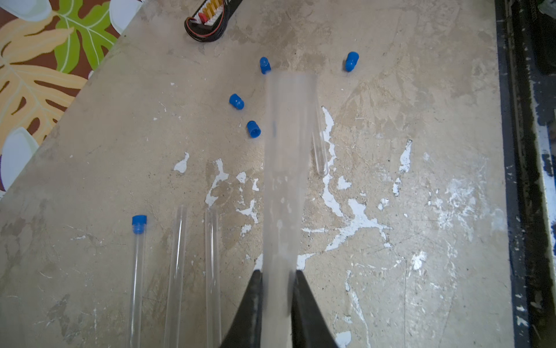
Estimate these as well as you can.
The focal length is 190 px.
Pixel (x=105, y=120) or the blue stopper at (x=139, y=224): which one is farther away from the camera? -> Comparing the blue stopper at (x=139, y=224) and pixel (x=105, y=120), the more distant object is pixel (x=105, y=120).
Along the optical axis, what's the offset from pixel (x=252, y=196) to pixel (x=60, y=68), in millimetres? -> In this image, pixel (x=60, y=68) is behind pixel (x=252, y=196) by roughly 143 mm.
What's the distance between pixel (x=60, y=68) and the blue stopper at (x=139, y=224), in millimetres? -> In the real scene, pixel (x=60, y=68) and the blue stopper at (x=139, y=224) are separated by 388 mm, point to point.
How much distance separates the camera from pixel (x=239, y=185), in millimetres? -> The distance between the lens and pixel (x=239, y=185) is 256 mm.
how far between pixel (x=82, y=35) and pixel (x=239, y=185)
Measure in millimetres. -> The straight-line distance between pixel (x=82, y=35) and pixel (x=239, y=185) is 486 mm.
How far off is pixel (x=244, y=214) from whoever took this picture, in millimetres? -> The distance between the lens and pixel (x=244, y=214) is 241 mm.
